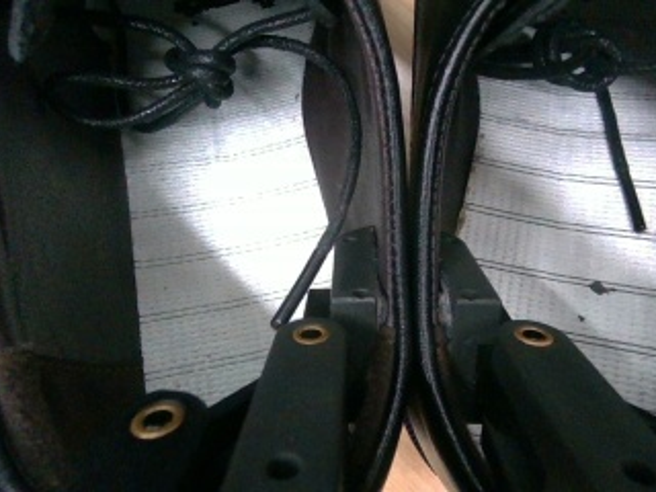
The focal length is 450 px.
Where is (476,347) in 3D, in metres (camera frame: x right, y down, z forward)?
(0.026, 0.017, 0.075)

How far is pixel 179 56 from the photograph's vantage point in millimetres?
162

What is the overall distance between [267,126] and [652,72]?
0.15 m

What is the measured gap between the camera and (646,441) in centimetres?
4.9

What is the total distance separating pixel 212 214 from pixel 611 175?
16.2 centimetres

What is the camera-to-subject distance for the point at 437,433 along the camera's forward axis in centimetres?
7.2

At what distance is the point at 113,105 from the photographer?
0.18 meters

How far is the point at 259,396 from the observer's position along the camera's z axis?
60 mm

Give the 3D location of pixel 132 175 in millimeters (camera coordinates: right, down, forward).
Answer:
(-81, -29, 189)

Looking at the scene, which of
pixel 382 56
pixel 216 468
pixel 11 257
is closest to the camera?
pixel 216 468

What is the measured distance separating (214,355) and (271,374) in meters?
0.12

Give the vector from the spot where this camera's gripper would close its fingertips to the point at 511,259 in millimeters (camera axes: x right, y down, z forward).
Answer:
(57, -1, 59)

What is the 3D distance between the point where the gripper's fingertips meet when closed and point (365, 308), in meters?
0.04

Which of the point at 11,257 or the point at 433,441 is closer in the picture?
the point at 433,441

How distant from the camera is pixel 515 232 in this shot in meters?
0.17

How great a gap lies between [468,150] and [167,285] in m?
0.13

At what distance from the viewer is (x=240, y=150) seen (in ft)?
0.61

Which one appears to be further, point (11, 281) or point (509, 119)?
point (509, 119)

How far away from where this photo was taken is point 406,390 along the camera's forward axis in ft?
0.24

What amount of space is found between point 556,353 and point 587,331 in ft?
0.40

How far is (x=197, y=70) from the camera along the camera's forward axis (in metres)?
0.16

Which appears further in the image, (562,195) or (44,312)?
(562,195)

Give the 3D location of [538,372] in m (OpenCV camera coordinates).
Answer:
(0.030, 0.018, 0.062)

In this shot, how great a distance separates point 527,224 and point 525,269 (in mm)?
19

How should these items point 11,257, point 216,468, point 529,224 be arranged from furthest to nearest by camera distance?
point 529,224, point 11,257, point 216,468

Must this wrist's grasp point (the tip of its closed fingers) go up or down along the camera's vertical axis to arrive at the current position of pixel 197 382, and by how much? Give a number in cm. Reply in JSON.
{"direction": "down", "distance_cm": 4.6}

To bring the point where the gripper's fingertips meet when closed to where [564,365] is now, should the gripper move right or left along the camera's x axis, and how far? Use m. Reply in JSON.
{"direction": "right", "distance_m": 0.019}
